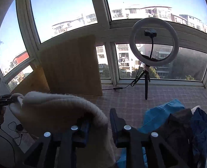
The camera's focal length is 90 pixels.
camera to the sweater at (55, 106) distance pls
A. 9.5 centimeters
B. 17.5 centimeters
A.
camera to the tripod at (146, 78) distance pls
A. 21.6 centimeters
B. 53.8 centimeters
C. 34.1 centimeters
B.
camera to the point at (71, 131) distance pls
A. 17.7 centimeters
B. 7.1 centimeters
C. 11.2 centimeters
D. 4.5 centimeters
B.
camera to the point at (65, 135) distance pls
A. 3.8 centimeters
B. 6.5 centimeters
B.
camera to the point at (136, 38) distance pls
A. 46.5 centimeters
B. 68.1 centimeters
A.
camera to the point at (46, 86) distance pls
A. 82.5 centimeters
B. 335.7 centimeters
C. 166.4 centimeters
A.
